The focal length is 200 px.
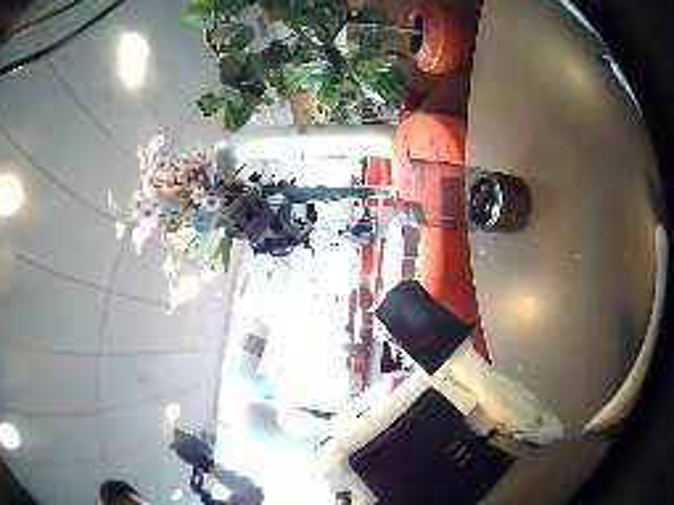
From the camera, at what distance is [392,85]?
830mm

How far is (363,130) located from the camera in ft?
8.132

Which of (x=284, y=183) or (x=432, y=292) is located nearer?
(x=284, y=183)

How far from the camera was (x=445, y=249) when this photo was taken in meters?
0.896

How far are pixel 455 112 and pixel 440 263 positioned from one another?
1.631 metres

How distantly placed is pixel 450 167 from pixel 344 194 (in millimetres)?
193

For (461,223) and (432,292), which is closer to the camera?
(461,223)

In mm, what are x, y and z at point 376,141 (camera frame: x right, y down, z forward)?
(585, -1497, 2510)

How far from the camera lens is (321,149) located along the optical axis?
2.704 meters

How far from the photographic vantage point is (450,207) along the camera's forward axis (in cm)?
32.8

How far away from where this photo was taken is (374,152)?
2.655 m

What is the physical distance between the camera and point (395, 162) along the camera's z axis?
7.408 ft

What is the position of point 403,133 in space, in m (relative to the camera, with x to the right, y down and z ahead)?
(0.763, -1.274, 1.951)

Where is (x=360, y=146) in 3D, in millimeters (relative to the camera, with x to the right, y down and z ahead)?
(372, -1463, 2594)

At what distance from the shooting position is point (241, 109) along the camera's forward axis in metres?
1.288

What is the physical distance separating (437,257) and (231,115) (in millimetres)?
1814

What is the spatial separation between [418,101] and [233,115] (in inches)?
93.50

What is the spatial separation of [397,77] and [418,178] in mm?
926

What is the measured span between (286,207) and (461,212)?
30.7 centimetres

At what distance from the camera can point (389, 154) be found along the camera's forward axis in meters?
2.645
